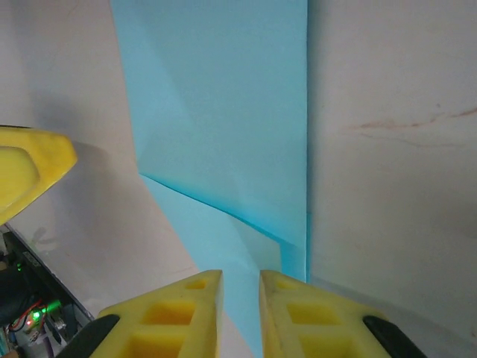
Measured at the fingertips, my distance to the paper at [224, 120] is 0.057 m.
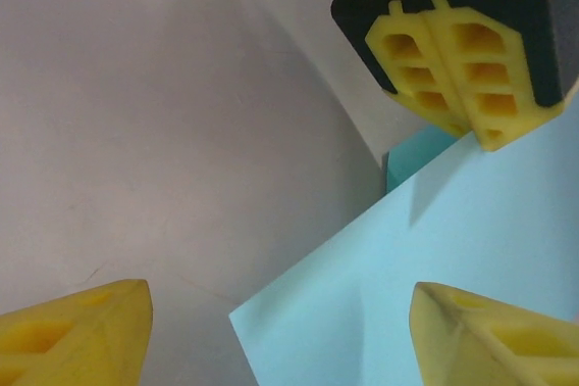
Measured at the fingertips, my distance to the sheet at [433, 248] is 0.060 m.
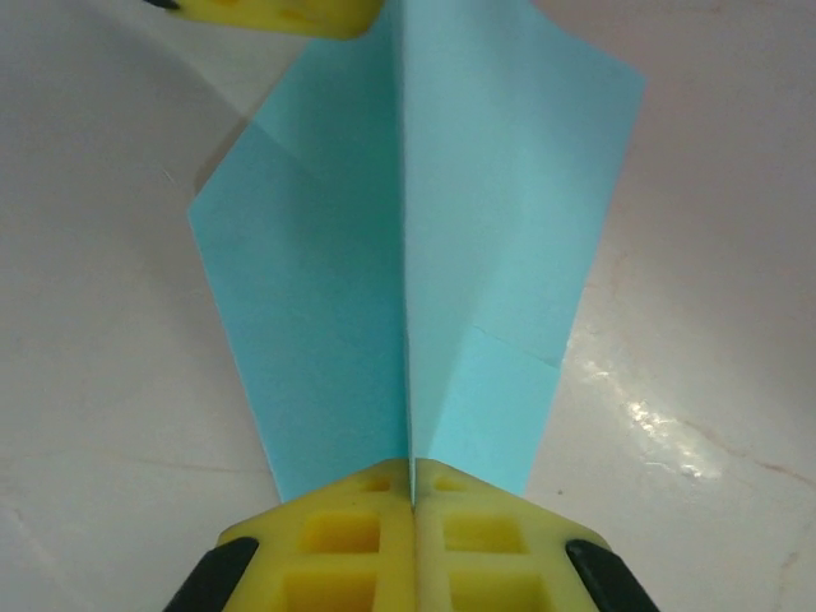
Measured at the fingertips, my distance to the light-blue paper plane at [421, 256] is 0.056 m.
